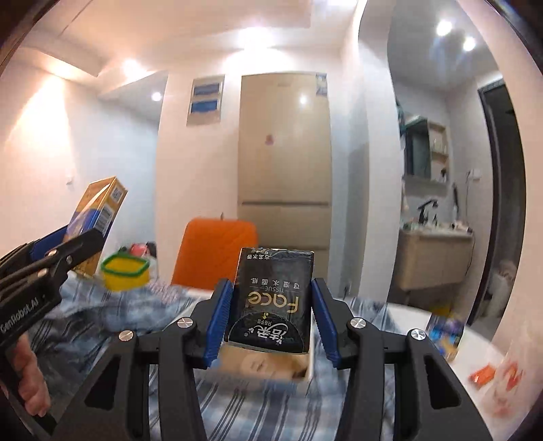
Query: On the screen, to get to the black foil packet, which vertical direction does the cardboard box at (98, 206) need to take?
Result: Down
Query: Horizontally in the photo, is the path from the black foil packet to the blue plaid cloth at (104, 314) to the right or to the left?
Result: Left
Query: What is the depth of the blue plaid cloth at (104, 314) relative to the black foil packet, as seen from the camera: closer or farther?
Result: Farther
Query: Which way, up or down in the image, would the cardboard box at (98, 206) have to slide to end up at the blue plaid cloth at (104, 314)?
Result: Down
Query: With the gripper fingers opening to 8 centimeters, is the black foil packet narrow enough to fit between them?
Result: Yep
Query: If you use the black foil packet as a reference, is the cardboard box at (98, 206) on the left or the right in the photo?
Result: Left
